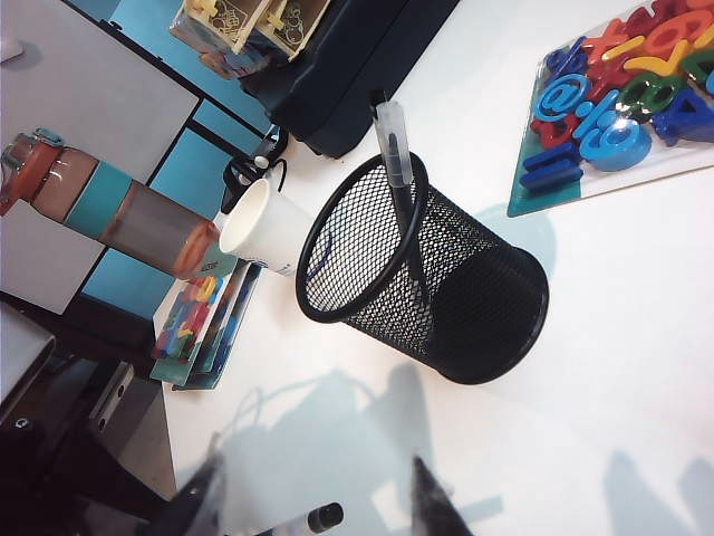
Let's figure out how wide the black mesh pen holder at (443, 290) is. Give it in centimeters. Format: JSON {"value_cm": 7.4}
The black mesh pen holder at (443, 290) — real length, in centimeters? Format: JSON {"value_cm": 12.7}
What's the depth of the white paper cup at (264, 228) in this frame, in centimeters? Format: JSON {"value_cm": 40.2}
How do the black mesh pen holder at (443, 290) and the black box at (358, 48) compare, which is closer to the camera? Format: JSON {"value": "black mesh pen holder"}
